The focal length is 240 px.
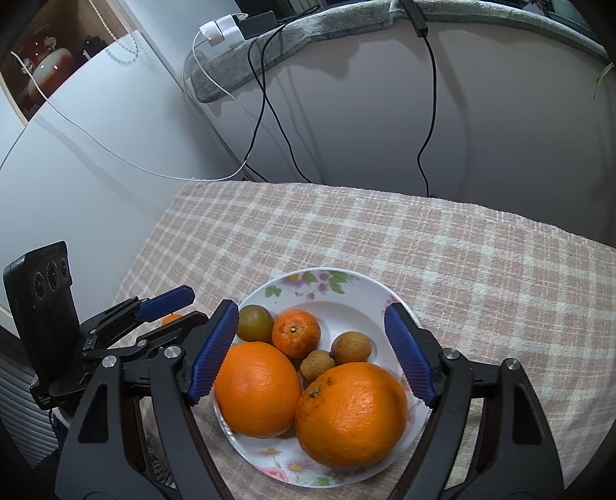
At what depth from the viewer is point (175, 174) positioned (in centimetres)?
45.9

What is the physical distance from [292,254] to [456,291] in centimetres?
16.9

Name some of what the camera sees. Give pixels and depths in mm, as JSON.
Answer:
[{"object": "white floral plate", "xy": [347, 278], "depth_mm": 182}, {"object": "greenish-brown fruit", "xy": [254, 323], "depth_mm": 173}, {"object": "white wall", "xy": [366, 115], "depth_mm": 327}, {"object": "cloth-covered table", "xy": [462, 250], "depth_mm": 185}, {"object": "mandarin", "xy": [297, 333], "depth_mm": 167}]

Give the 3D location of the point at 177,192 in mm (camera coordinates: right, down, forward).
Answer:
(-302, -116, 475)

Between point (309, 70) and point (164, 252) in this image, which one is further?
point (164, 252)

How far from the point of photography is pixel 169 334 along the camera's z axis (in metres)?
0.123

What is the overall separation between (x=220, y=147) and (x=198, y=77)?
0.210 meters

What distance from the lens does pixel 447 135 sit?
0.284 m

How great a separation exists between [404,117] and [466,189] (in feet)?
0.568

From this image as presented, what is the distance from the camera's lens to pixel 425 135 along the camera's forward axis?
0.997 ft

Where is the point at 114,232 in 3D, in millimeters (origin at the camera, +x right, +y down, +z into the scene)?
(-397, -22, 360)

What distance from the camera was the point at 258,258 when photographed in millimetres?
271

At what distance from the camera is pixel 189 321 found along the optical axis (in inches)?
5.27

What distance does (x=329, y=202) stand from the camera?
0.908 ft

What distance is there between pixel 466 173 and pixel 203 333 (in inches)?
16.26

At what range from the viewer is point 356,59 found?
0.246 meters

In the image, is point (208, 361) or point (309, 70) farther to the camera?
point (309, 70)

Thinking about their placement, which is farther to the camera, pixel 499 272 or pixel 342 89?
pixel 342 89
